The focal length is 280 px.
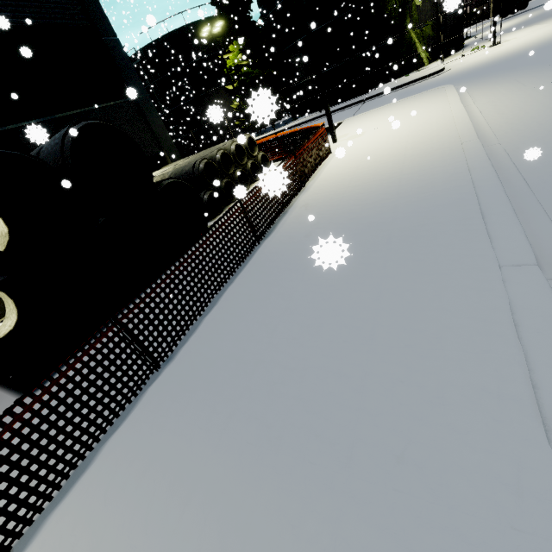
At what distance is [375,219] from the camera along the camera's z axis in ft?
16.8

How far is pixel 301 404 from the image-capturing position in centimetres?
269

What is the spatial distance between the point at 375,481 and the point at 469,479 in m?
0.60

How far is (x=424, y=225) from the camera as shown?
440 cm

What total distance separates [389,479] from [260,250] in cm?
455

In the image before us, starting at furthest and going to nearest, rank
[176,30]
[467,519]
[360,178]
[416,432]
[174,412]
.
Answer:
1. [176,30]
2. [360,178]
3. [174,412]
4. [416,432]
5. [467,519]

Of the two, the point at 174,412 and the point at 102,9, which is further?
the point at 102,9

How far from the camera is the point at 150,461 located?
9.20ft

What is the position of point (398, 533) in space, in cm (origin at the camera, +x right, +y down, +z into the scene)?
(78, 163, 175)

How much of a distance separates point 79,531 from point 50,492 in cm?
67

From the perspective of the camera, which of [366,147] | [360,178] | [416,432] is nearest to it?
[416,432]

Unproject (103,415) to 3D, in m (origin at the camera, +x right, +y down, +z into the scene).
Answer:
(-2.03, 1.64, 3.26)

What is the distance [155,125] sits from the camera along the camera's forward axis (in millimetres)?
14602

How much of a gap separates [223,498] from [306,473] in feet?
2.38

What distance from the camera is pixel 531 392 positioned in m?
2.09

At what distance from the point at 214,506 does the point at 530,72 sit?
54.7 feet

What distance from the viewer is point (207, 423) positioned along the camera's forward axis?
293 cm

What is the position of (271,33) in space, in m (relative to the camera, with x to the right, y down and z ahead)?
(-0.48, -24.52, 27.88)

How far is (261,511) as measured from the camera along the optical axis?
211 centimetres

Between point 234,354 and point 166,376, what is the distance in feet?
3.26

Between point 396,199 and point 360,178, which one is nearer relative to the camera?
point 396,199

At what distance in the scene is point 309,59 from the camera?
25875mm

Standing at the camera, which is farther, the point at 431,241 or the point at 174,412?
the point at 431,241
